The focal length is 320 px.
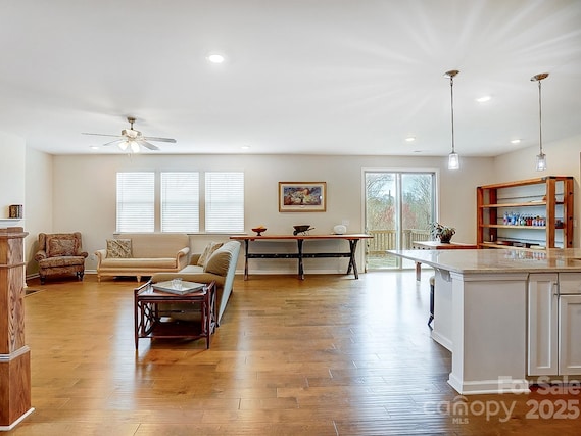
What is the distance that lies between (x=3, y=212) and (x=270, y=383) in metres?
5.22

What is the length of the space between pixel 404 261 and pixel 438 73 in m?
4.91

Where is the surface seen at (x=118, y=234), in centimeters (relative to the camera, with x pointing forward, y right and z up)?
(664, -360, -34)

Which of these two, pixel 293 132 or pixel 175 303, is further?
pixel 293 132

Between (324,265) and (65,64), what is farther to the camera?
(324,265)

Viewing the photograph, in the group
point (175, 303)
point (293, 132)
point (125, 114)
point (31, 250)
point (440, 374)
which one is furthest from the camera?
point (31, 250)

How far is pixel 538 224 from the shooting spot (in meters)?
5.72

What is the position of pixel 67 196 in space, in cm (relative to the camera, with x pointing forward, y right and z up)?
(666, -471, 45)

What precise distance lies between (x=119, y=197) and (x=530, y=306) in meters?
6.96

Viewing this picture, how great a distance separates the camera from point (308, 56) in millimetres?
2693

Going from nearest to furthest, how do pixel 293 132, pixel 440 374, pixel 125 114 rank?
pixel 440 374, pixel 125 114, pixel 293 132

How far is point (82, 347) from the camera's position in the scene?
2.95m

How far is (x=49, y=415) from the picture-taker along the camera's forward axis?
1.95 m

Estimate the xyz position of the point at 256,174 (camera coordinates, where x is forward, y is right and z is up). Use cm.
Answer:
(690, -73, 94)

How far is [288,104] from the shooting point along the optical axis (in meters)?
3.83

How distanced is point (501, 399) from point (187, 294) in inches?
100

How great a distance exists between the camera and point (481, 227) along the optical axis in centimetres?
713

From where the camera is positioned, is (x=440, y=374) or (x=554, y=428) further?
(x=440, y=374)

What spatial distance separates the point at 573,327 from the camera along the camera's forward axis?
2399mm

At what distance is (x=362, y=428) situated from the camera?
190cm

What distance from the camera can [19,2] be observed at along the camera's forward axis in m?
1.93

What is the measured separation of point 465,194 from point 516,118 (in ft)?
9.84

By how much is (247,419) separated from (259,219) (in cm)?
511
